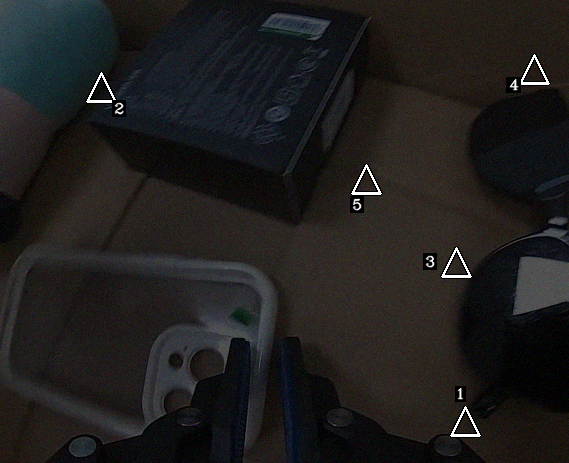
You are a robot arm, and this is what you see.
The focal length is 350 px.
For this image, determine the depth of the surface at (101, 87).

About 16.8 centimeters

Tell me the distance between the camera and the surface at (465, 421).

About 8.3 centimeters

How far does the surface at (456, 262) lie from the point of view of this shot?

About 10.2 centimeters

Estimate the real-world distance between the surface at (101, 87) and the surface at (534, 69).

About 21.7 centimeters

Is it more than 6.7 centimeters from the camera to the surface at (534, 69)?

Yes

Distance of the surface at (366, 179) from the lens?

About 11.9 centimeters

